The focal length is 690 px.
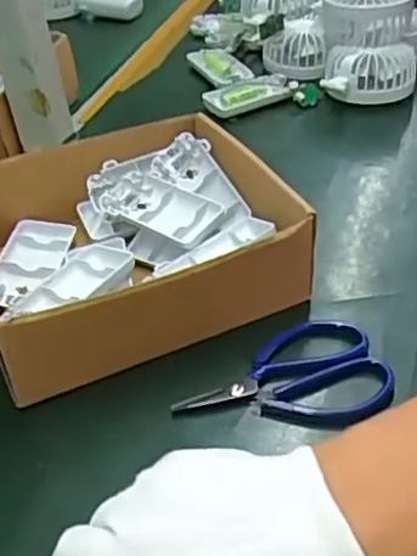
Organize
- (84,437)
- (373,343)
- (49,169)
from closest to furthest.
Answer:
(84,437)
(373,343)
(49,169)

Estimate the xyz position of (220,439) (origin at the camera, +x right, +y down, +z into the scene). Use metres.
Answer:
(0.007, 0.092, 0.387)

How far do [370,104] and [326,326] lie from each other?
1.050 ft

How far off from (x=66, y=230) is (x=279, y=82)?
12.05 inches

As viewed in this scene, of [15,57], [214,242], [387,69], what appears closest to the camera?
[214,242]

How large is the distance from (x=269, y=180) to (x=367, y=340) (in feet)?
0.410

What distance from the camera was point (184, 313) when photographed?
16.38 inches

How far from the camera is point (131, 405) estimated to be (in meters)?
0.403

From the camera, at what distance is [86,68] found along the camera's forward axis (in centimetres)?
103.6

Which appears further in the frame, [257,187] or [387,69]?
[387,69]

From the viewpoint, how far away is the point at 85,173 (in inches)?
21.01

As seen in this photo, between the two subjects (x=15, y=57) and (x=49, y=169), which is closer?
(x=49, y=169)

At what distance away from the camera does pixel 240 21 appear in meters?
0.804

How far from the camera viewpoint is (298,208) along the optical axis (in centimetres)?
43.3

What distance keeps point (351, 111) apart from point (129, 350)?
39.0 cm

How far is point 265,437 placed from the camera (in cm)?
38.9

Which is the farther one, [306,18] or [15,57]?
[306,18]

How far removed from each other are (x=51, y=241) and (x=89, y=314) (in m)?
0.155

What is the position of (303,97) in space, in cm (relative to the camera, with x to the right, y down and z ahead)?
(9.4, -17.8, 69.2)

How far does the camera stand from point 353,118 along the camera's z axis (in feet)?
2.237

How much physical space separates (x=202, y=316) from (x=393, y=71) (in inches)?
15.04

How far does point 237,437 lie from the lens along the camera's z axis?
1.273 ft

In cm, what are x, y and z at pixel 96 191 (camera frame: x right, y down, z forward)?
(-8.6, -6.6, 53.0)
